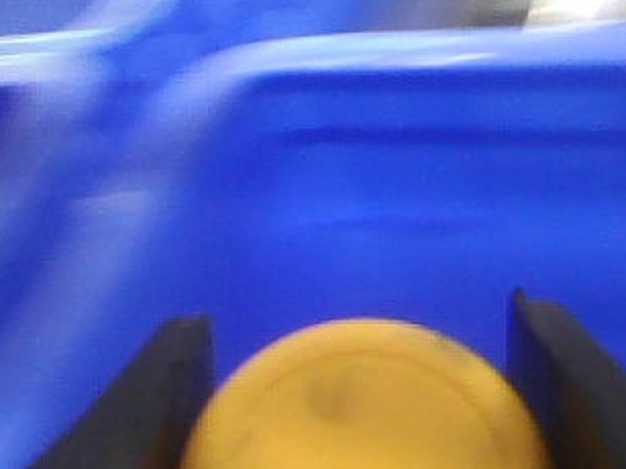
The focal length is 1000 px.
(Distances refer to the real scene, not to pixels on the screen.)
- distance the point at (496, 304) to the point at (19, 54): 20.6 cm
- depth to the point at (363, 115): 31.8 cm
- distance from camera to the point at (496, 304): 38.1 cm
- the point at (455, 80) camera range: 29.1 cm
- lens-to-point at (306, 274) distance: 37.7 cm
- the point at (19, 54) depth value: 38.4 cm
- the point at (622, 115) camera depth: 27.8 cm
